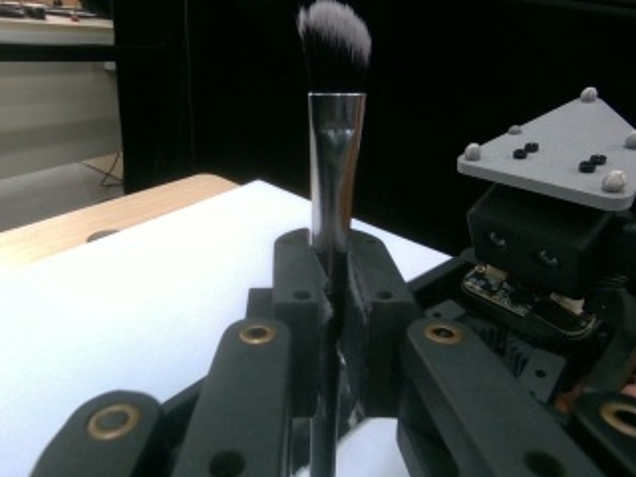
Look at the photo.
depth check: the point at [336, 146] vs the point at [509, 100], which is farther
The point at [509, 100].
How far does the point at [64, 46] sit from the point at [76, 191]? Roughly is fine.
96 centimetres.
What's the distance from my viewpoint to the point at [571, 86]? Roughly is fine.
83 centimetres.
